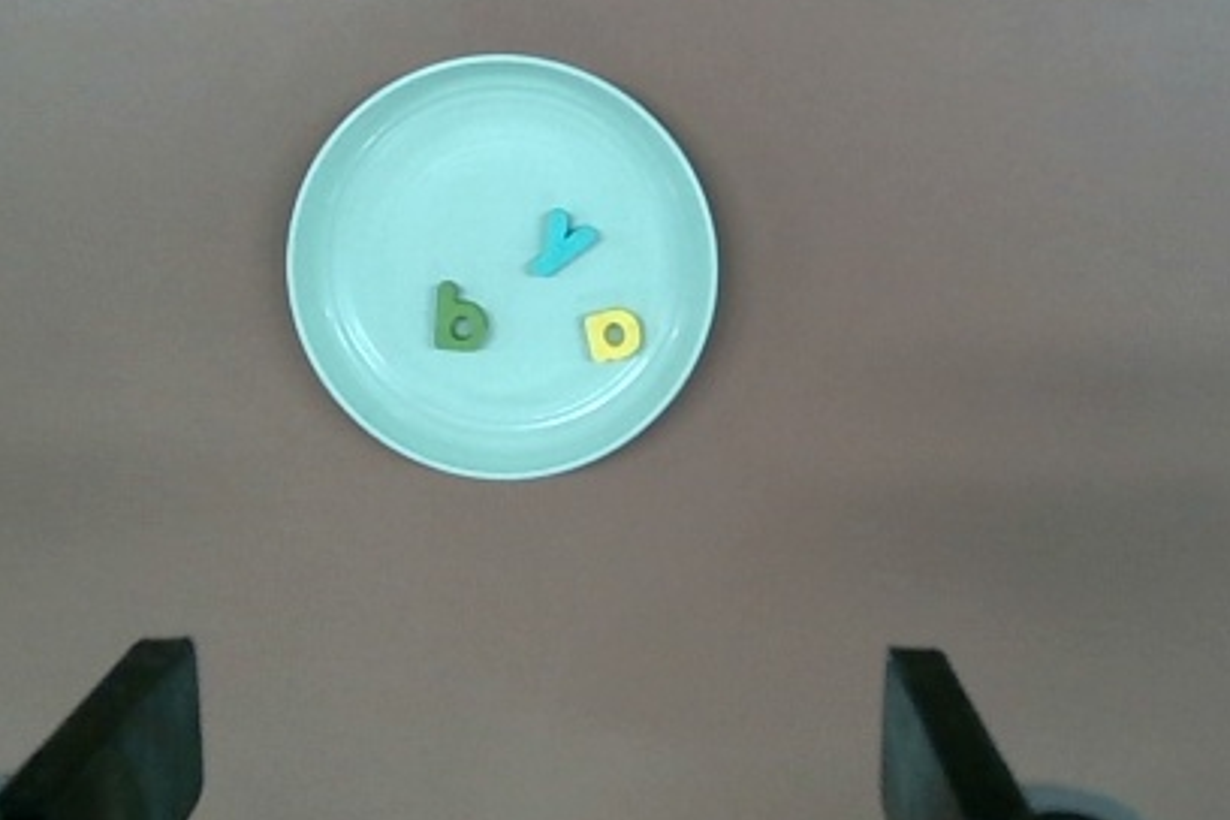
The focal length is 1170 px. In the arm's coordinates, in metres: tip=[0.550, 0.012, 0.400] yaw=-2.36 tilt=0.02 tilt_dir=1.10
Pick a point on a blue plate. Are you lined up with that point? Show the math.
Blue plate: at (504, 230)
Going straight down, the gripper lands at: (611, 273)
Error right in the image ≈ -0.050 m
Error up in the image ≈ 0.022 m
Image right, in the arm's axes = (cos(yaw), sin(yaw)) = (cos(-2.36), sin(-2.36)) = (-0.710, -0.704)
Image up, in the arm's axes = (-sin(yaw), cos(yaw)) = (0.704, -0.710)
Move = error right × image right + error up × image up = -0.050 × (-0.710, -0.704) + 0.022 × (0.704, -0.710) = (0.051, 0.020) m
Target = tip + move = (0.550, 0.012) + (0.051, 0.020) = (0.601, 0.032) m
Length of the move = √(0.051² + 0.020²) = 0.055 m
Lined up (within 0.02 m)? 0.055 ≥ 0.02, so no
